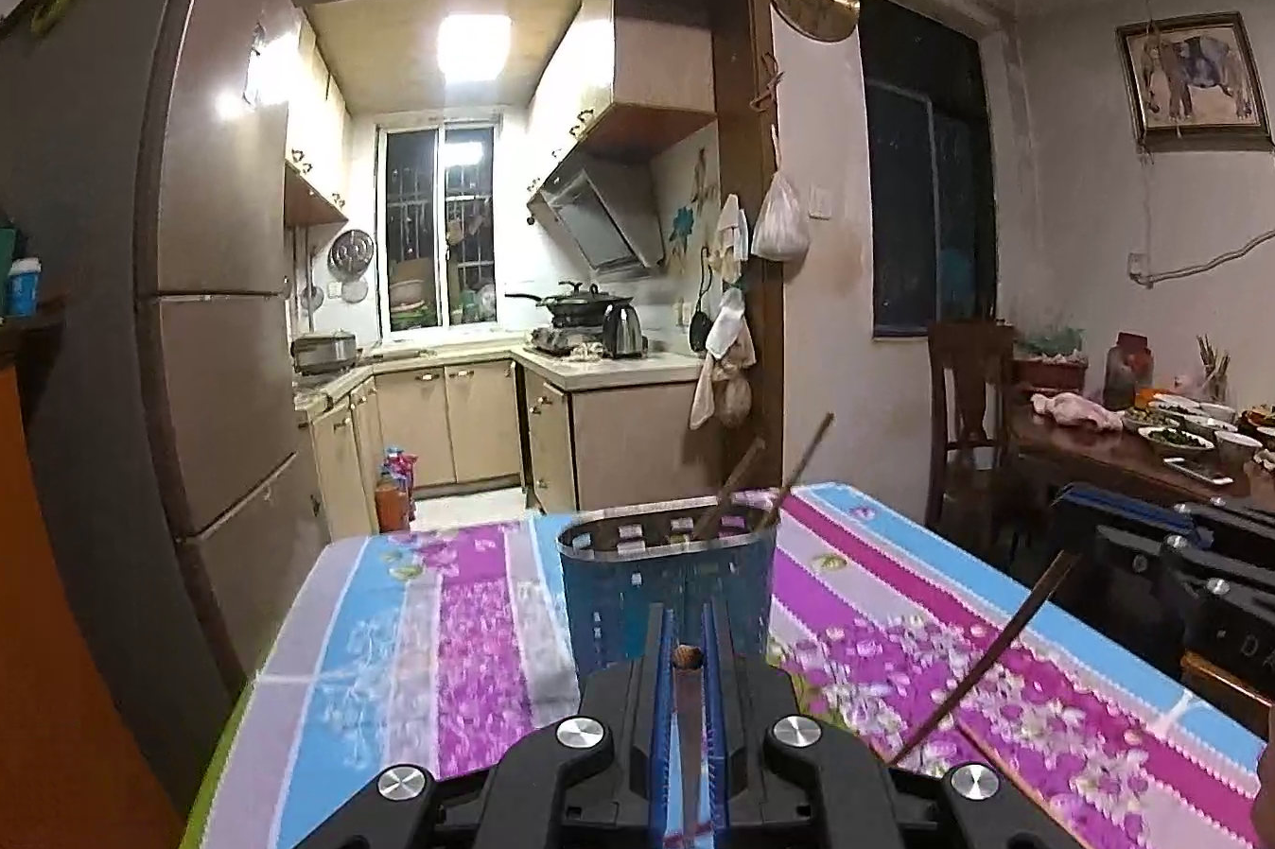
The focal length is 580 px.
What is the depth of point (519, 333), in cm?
331.8
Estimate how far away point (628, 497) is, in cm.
192.3
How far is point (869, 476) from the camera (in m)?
1.941
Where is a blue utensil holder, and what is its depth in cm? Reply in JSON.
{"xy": [625, 562], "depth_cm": 35.7}
